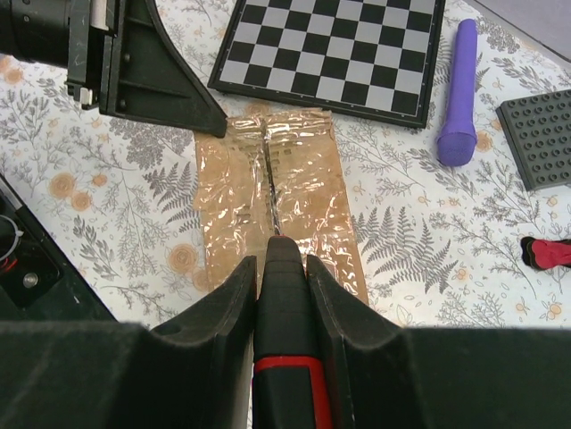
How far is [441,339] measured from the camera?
0.033 metres

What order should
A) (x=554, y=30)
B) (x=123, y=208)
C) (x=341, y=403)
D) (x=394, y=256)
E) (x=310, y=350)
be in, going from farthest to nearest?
(x=554, y=30), (x=123, y=208), (x=394, y=256), (x=310, y=350), (x=341, y=403)

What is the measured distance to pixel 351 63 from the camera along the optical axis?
50.8cm

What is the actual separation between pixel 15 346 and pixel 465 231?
498 millimetres

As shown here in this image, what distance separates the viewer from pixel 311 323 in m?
0.107

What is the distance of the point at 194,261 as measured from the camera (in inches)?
18.33

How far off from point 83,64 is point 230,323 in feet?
0.671

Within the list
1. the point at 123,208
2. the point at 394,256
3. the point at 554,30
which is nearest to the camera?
the point at 394,256

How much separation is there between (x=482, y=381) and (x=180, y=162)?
511mm

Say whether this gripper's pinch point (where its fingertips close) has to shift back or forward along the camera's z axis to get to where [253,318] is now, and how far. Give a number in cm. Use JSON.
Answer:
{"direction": "back", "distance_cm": 3.1}

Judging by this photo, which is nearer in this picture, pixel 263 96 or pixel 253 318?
pixel 253 318

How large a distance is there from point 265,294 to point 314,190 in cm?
14.4

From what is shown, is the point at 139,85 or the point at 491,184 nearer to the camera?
the point at 139,85

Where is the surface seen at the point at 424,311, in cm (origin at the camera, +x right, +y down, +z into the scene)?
(17.2, 11.6, 43.4)

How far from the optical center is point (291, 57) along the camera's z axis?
515mm

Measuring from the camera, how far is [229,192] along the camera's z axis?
0.840 feet

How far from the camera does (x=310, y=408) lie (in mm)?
85

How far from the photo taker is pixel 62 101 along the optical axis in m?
0.541

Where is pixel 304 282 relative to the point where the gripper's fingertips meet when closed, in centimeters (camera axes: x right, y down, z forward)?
(0.8, 0.3, -2.8)

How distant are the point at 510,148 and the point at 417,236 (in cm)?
18.5

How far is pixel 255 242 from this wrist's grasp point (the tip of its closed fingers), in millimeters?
98

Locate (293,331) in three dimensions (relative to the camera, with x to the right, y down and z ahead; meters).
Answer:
(0.002, 0.033, 0.104)

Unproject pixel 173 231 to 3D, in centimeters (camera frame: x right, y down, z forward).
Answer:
(-15.3, 1.8, 47.7)

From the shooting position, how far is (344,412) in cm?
6.4

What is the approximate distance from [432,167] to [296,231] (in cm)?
31.7

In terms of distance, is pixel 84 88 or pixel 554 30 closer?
pixel 84 88

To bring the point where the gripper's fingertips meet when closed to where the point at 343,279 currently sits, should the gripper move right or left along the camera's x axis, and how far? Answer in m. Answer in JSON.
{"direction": "right", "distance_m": 0.040}
